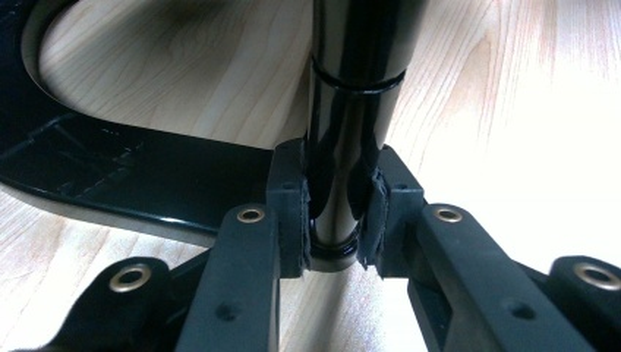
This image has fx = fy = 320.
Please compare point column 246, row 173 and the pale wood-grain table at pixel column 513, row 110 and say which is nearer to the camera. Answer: point column 246, row 173
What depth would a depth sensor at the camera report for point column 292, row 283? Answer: 10.6 cm
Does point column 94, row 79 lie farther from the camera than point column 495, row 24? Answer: no
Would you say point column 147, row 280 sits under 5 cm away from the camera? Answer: no
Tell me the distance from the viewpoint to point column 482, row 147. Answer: 14.4 cm
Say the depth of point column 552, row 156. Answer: 14.3 cm
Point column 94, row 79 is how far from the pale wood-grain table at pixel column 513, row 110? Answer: 21.2 cm
